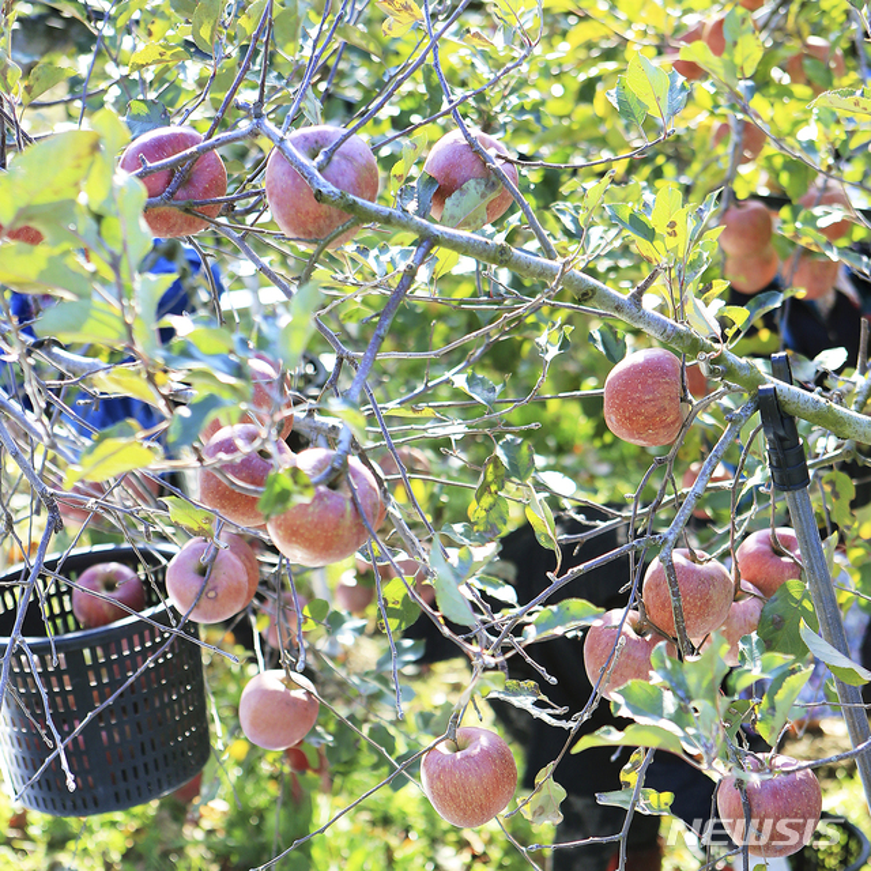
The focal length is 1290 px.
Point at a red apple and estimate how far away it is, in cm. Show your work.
Pixel: (336, 173)
Edge pixels: (282, 232), (355, 135)
Apparent size = √((355 − 282)² + (232 − 135)²) = 121 px
Real size ≈ 9.6 cm
Distance from the camera = focal length × real size / apparent size = 1290 × 9.6 / 121 = 102.3 cm
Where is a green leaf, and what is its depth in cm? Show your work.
Pixel: (630, 738)
Edge pixels: (572, 747), (679, 739)
Apparent size = √((679 − 572)² + (747 − 739)²) = 107 px
Real size ≈ 7.5 cm
Distance from the camera = focal length × real size / apparent size = 1290 × 7.5 / 107 = 90.4 cm
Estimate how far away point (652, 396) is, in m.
1.183
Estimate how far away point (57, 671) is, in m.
1.470
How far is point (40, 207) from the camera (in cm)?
81.2
